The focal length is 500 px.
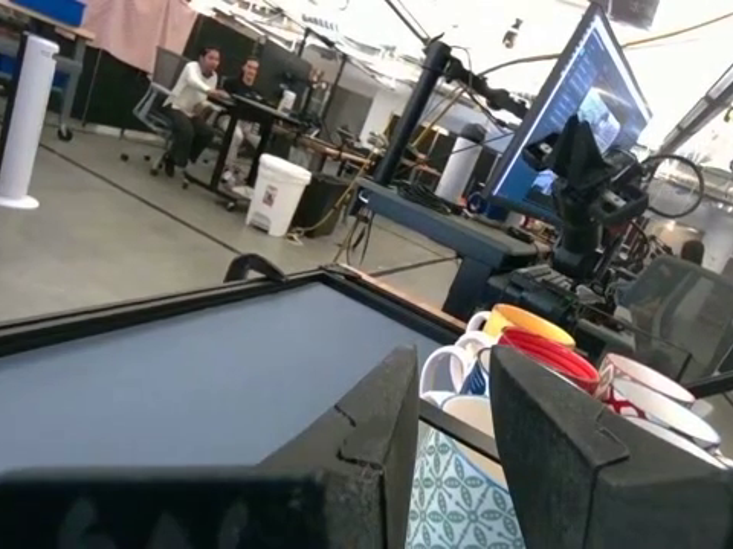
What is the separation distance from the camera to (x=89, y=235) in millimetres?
2598

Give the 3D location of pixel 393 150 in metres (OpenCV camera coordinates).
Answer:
(0.073, -0.327, 1.302)

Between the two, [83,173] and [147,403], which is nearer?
[147,403]

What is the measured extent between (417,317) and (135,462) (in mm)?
523

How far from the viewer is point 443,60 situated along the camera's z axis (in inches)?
49.10

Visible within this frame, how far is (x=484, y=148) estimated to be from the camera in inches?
57.00

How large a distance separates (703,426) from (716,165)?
455.9 centimetres

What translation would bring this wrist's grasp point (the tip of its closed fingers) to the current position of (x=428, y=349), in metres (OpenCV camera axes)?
(0.072, 0.091, 0.614)

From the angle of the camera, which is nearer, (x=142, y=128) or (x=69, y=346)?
(x=69, y=346)

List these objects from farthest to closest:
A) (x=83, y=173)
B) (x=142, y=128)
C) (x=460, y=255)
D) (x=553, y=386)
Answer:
1. (x=142, y=128)
2. (x=83, y=173)
3. (x=460, y=255)
4. (x=553, y=386)

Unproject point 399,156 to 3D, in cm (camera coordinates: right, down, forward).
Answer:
(8.9, -31.2, 130.3)

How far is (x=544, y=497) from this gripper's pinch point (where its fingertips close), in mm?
38

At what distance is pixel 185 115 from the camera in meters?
3.885

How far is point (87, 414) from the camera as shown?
0.372m

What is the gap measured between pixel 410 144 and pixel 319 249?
2.639m

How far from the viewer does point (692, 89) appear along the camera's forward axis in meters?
3.161

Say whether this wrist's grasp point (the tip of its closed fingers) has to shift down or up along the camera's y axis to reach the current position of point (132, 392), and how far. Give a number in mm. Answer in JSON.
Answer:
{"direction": "down", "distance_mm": 75}

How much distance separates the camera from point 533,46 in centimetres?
398.3

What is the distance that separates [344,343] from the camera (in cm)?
64.0

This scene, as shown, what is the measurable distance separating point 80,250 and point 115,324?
2202 millimetres

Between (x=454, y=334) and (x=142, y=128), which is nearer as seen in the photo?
(x=454, y=334)

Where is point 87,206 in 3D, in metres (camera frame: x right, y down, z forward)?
(-1.595, -0.391, 2.983)

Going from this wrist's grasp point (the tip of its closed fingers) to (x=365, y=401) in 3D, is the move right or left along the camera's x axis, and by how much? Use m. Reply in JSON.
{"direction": "left", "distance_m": 0.020}

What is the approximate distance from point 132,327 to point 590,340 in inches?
32.64

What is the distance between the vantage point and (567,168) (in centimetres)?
60.0

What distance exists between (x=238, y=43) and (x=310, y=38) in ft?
2.529

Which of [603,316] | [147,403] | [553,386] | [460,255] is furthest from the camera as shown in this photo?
[460,255]
